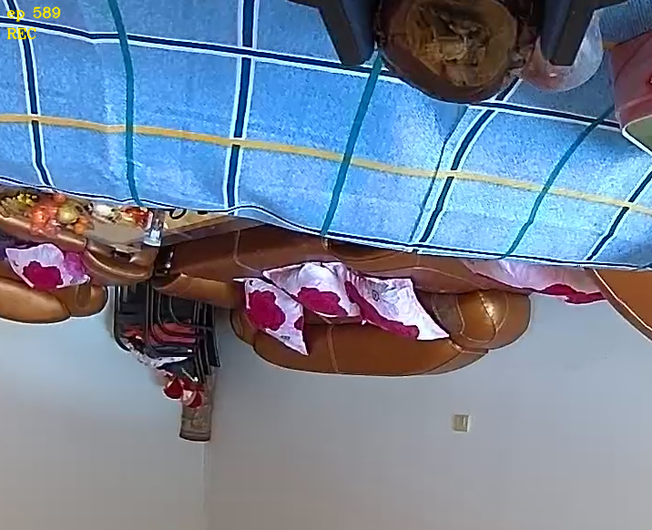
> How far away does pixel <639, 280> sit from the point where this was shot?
about 1.06 m
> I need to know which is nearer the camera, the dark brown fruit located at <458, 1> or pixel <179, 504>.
the dark brown fruit located at <458, 1>
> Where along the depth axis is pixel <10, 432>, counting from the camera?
about 3.48 m
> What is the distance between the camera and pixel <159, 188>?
about 0.40 m
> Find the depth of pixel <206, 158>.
about 0.38 m
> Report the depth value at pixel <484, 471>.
about 2.61 m
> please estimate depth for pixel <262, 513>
about 3.82 m
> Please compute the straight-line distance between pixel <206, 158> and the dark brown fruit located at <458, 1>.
about 0.31 m
